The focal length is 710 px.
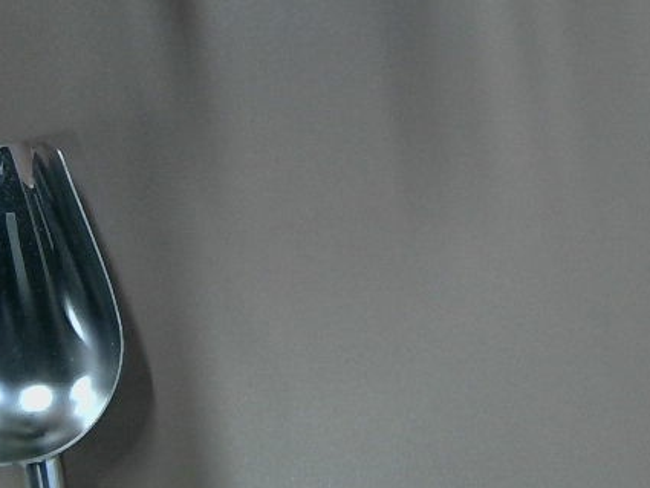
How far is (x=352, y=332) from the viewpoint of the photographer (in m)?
0.342

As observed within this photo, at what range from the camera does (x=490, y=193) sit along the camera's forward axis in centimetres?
34.3

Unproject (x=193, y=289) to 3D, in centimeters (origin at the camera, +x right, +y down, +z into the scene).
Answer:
(-6.4, 2.2, 33.9)

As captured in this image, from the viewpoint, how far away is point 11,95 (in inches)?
13.18

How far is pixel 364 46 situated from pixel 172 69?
9.2 cm

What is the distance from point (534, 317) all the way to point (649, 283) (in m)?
0.056

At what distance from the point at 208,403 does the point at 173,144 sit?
12.7 centimetres

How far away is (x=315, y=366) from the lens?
1.122ft

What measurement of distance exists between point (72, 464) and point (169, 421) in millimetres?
53

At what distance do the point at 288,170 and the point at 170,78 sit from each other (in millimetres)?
71

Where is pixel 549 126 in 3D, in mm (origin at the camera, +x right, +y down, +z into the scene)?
(105, -55, 344)

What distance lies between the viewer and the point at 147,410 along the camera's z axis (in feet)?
1.113

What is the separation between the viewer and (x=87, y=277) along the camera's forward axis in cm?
32.2

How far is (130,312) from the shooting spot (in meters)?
0.338

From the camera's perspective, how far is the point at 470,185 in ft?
1.125

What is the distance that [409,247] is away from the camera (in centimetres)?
34.2

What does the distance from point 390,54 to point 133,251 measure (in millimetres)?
154

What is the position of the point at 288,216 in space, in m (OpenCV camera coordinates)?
(-0.018, -0.013, 0.340)
